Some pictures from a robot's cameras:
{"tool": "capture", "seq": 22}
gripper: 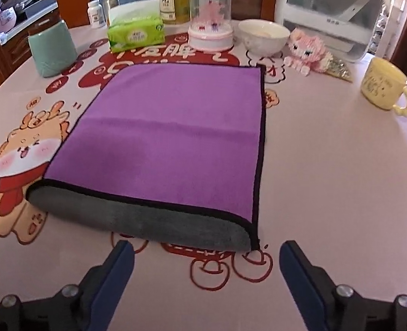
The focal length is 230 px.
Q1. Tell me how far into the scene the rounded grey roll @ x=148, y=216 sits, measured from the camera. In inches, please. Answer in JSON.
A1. {"answer_in": 9.2}

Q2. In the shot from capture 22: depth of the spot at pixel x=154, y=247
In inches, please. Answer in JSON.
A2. {"answer_in": 9.0}

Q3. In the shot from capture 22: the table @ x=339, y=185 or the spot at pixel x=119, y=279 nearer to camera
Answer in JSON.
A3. {"answer": "spot at pixel x=119, y=279"}

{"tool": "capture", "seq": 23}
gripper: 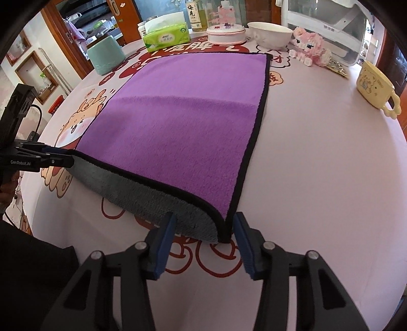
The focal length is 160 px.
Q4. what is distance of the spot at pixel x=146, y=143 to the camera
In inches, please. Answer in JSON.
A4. {"answer_in": 7.3}

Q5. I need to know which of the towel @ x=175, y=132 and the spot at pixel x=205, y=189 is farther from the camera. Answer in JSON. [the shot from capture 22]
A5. {"answer": "towel @ x=175, y=132"}

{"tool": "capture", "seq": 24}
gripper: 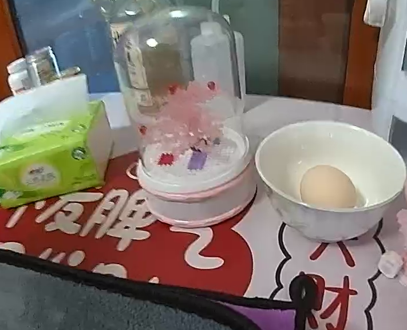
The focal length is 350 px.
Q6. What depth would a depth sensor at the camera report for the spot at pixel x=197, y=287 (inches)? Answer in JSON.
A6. {"answer_in": 9.8}

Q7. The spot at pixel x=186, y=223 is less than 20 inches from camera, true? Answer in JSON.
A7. {"answer": true}

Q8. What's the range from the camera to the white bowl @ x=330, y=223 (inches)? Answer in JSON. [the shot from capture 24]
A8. {"answer_in": 8.7}

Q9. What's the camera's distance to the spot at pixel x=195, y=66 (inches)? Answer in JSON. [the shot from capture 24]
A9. {"answer_in": 9.5}

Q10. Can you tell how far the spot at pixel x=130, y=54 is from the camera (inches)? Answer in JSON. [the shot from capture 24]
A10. {"answer_in": 9.8}

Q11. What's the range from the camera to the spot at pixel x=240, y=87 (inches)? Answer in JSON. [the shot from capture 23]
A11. {"answer_in": 7.9}

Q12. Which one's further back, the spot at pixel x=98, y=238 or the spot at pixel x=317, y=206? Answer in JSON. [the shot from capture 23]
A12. {"answer": "spot at pixel x=98, y=238"}

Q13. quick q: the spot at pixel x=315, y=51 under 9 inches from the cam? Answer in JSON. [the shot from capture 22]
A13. {"answer": false}

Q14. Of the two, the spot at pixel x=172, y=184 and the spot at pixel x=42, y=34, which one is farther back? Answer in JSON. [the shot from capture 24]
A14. {"answer": "spot at pixel x=42, y=34"}

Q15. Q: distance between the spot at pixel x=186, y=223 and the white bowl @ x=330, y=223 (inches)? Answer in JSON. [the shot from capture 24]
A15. {"answer_in": 4.9}

